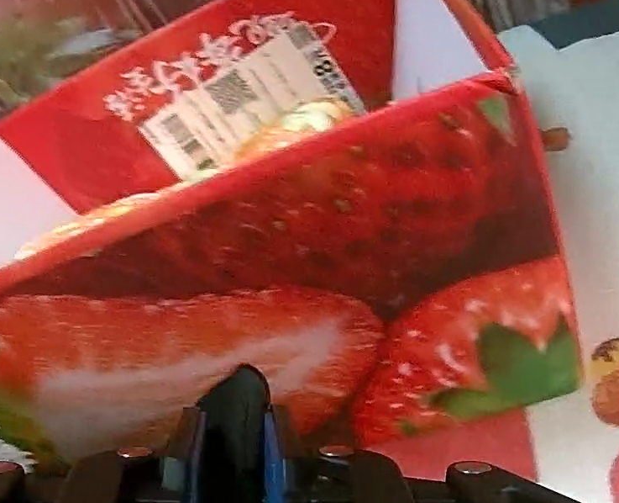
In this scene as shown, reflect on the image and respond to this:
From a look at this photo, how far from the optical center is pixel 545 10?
568 mm

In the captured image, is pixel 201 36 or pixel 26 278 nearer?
pixel 26 278

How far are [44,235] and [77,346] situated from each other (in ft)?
0.721

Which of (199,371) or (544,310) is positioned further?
(199,371)

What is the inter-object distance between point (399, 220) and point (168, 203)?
6.2 centimetres

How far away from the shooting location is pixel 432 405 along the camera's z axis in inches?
8.59

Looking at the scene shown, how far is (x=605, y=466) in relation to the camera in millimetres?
188

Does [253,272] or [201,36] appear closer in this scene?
[253,272]

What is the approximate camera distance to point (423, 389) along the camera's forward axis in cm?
21.2

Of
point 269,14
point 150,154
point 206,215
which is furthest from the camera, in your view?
point 150,154

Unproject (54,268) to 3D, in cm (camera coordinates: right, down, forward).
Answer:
(-7.8, 0.5, 18.2)

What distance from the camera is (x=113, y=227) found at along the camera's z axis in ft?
0.564

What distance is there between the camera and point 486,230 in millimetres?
168

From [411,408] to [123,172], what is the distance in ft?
0.932

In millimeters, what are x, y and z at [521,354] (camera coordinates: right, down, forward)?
(71, 33, 201)

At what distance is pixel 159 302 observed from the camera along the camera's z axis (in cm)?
18.9

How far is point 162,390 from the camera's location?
217 mm

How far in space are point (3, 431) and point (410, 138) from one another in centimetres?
21.0

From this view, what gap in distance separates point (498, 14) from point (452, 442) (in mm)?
490

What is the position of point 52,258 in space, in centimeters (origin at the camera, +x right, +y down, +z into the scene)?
(-7.7, 0.2, 17.9)

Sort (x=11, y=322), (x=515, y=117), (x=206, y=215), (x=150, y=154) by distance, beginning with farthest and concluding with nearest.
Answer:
1. (x=150, y=154)
2. (x=11, y=322)
3. (x=206, y=215)
4. (x=515, y=117)

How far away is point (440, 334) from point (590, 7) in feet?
1.274

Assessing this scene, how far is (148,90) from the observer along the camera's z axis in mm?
384
